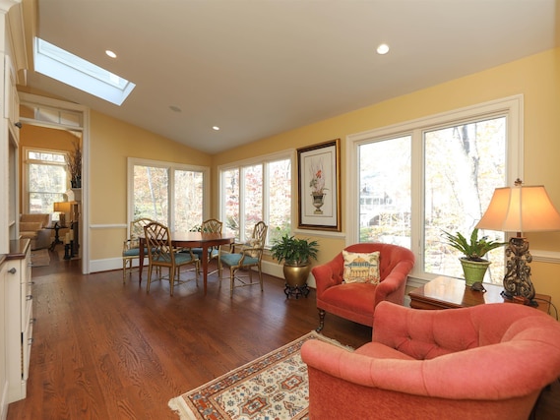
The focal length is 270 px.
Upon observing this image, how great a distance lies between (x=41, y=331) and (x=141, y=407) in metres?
1.78

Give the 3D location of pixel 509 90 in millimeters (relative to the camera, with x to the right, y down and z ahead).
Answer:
(1955, -1023, 2259)

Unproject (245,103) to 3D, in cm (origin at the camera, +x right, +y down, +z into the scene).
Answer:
(-48, -149, 378)

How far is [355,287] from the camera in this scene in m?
2.58

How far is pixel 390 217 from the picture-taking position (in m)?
3.21

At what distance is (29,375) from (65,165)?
781 cm

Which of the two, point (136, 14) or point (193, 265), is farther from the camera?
point (193, 265)

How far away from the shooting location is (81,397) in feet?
5.90

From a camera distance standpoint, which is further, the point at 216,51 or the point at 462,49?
the point at 216,51

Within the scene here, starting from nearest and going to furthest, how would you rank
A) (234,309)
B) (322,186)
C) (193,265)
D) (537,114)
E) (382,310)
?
(382,310) < (537,114) < (234,309) < (322,186) < (193,265)

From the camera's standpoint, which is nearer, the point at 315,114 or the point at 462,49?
the point at 462,49

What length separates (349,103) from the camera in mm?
3326

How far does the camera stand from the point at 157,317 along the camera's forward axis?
3.07 meters

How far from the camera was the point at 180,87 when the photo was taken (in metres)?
3.69

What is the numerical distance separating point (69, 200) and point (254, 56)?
7.65 metres

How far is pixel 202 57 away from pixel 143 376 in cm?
304

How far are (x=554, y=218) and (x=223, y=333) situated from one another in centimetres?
274

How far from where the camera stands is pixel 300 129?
4220 mm

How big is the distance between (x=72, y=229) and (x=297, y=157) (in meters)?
6.09

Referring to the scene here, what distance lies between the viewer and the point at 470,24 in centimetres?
197

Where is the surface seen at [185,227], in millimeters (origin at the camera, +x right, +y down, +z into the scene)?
(-2149, 403, 6215)

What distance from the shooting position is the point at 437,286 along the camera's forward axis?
2.20m

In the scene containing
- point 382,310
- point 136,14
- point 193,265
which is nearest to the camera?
point 382,310
